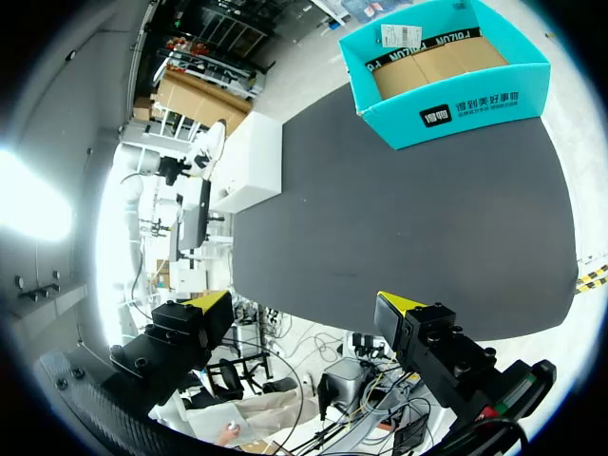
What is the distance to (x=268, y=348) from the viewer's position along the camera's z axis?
72.91 inches

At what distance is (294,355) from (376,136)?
186.7 centimetres

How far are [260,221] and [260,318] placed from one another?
1583 mm

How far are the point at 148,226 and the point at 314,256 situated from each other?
1.59 metres

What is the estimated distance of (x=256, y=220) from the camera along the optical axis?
79.1 centimetres

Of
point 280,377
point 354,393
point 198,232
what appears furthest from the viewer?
point 280,377

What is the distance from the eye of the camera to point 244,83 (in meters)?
2.85

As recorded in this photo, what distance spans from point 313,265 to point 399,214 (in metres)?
0.27

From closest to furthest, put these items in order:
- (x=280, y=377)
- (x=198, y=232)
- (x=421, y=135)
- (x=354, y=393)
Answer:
(x=421, y=135), (x=354, y=393), (x=198, y=232), (x=280, y=377)

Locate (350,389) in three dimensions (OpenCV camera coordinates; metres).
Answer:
(0.245, 0.909, 0.811)

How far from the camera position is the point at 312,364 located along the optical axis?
143.1 cm

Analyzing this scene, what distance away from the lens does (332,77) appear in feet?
5.55

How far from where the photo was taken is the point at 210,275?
3470mm

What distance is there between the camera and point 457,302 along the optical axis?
0.27 meters

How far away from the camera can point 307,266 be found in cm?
56.0

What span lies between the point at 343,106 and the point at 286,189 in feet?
1.08

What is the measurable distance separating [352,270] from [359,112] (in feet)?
1.10

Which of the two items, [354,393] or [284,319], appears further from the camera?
[284,319]

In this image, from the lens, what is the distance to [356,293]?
43.7cm

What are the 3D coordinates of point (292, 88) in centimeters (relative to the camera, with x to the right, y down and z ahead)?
(-17.6, -176.9, 220.3)

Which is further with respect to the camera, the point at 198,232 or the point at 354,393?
the point at 198,232

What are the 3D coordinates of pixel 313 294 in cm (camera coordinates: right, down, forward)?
(2.1, 19.6, 53.2)

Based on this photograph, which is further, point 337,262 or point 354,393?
point 354,393
